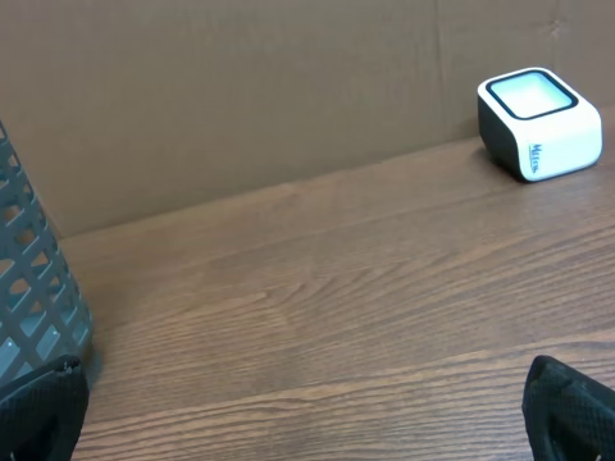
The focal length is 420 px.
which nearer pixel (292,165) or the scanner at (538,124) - The scanner at (538,124).
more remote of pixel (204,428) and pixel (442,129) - Pixel (442,129).
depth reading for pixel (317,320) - 35.7cm.
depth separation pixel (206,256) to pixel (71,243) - 14.2cm.
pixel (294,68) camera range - 56.6cm.
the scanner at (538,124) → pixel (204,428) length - 42.7cm.
